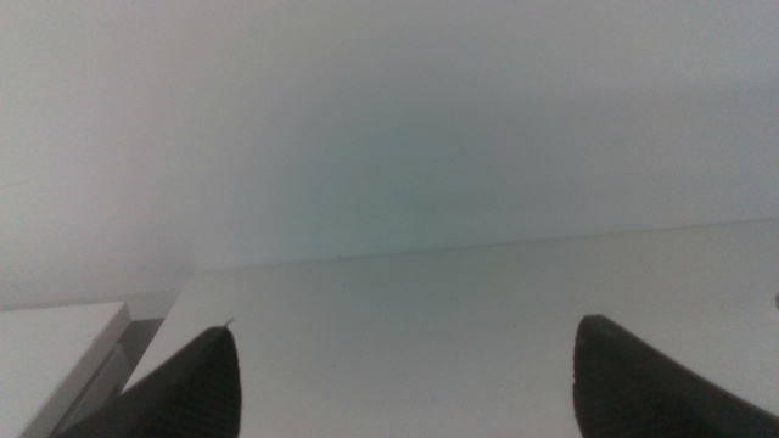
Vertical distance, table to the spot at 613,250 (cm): 0.0
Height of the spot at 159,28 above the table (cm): 27.3
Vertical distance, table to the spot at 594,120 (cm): 13.7
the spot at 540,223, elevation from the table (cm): 1.7
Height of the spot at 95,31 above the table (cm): 27.6
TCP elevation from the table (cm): 21.1
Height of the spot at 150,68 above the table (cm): 23.6
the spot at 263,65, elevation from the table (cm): 22.9
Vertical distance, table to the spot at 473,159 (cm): 10.5
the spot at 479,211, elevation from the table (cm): 4.1
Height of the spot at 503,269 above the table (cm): 0.0
